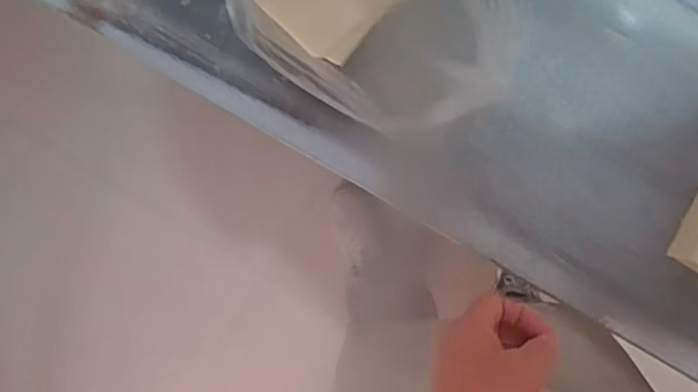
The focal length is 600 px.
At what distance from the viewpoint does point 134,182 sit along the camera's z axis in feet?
5.157

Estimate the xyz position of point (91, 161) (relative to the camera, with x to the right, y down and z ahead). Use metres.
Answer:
(-0.630, -0.088, 1.522)

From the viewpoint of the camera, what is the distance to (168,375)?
1.704m

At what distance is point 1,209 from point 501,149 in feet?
4.552

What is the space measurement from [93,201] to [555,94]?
134.4cm

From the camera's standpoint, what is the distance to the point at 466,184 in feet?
1.659

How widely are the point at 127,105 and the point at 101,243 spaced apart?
0.368m

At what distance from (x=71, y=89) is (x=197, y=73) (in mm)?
1071

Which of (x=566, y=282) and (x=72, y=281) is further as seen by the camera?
(x=72, y=281)

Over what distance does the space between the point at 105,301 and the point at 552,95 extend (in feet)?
4.719

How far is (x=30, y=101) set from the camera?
1.418m

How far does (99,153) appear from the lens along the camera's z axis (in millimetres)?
1522

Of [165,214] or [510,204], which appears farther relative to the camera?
[165,214]

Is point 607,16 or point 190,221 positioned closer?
point 607,16

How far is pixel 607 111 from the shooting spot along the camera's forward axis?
1.600 feet

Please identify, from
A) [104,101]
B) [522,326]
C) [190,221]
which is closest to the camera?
[522,326]

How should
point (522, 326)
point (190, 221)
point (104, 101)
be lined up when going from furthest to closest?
1. point (190, 221)
2. point (104, 101)
3. point (522, 326)

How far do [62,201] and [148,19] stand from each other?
3.770 feet

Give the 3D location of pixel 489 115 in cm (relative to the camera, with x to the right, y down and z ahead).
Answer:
(11.9, -6.8, 49.1)

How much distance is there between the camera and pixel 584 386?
2.104 feet

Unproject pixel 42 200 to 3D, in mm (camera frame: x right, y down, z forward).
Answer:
(-739, 9, 1510)

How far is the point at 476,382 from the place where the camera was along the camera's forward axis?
1.259 ft

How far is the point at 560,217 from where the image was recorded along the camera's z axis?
1.663 feet
